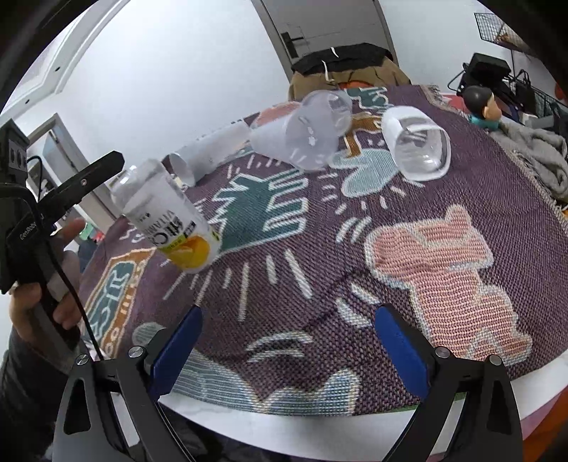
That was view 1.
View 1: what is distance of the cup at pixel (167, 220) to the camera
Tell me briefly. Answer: I'd estimate 7 inches.
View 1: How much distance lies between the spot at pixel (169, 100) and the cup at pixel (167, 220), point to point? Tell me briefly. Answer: Roughly 79 inches in a straight line.
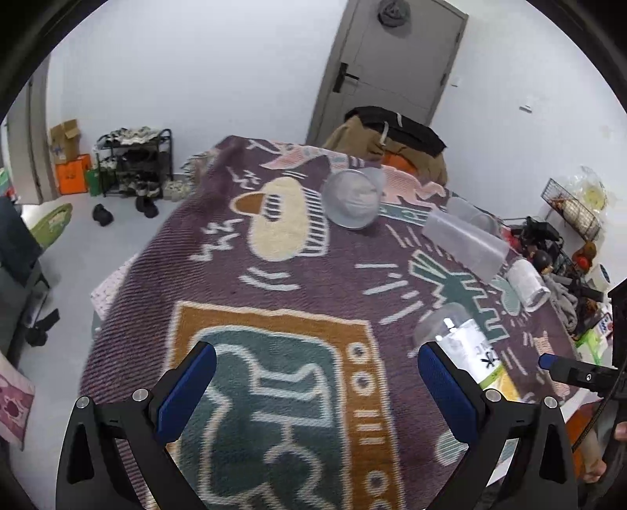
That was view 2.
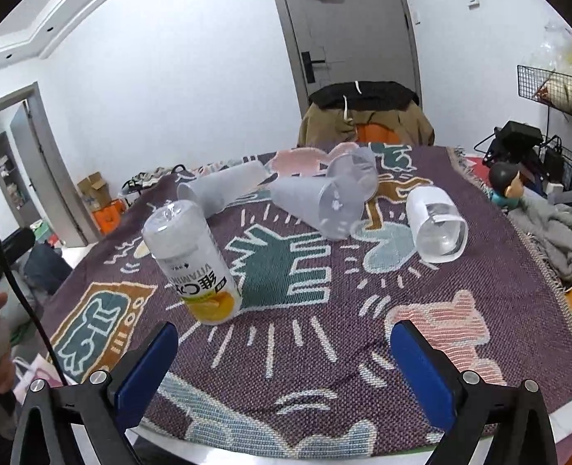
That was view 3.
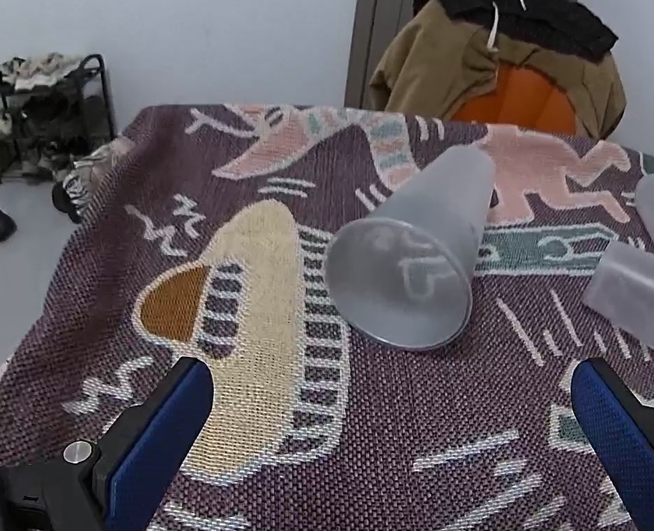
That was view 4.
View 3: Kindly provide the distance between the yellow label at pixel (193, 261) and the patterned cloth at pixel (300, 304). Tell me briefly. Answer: Best guess: 5 inches.
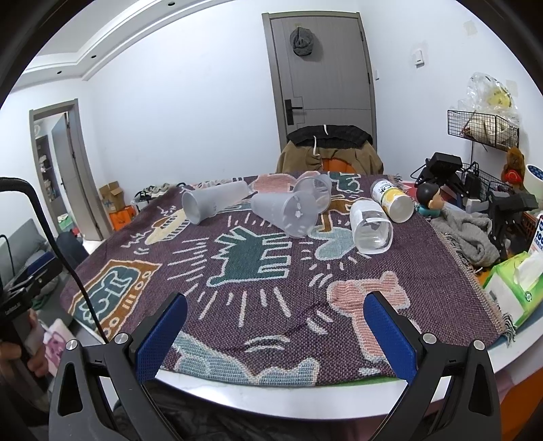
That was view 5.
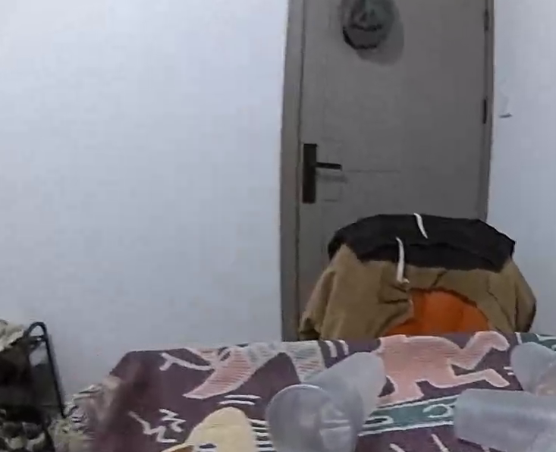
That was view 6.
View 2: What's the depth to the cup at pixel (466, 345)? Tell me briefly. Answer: 7 inches from the camera.
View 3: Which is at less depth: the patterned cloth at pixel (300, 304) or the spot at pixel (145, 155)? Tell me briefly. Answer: It's the patterned cloth at pixel (300, 304).
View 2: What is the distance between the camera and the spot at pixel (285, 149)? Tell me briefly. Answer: Somewhere near 18 inches.
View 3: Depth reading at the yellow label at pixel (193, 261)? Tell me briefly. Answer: 9 inches or so.
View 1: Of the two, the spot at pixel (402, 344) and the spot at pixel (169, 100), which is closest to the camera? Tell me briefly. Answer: Looks like the spot at pixel (402, 344).
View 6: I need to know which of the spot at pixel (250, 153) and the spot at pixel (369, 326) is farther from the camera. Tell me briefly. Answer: the spot at pixel (250, 153)
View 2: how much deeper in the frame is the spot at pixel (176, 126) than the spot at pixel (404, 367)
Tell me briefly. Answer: Depth difference is 43 inches.
